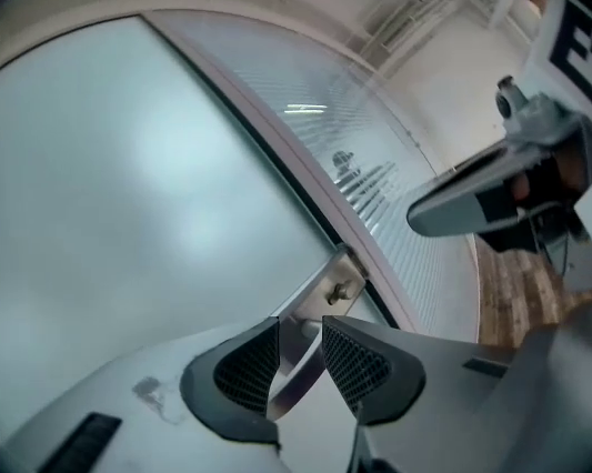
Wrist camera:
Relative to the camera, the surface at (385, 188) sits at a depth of 423mm.
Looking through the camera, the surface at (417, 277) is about 375mm away.
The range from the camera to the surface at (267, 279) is 211mm.
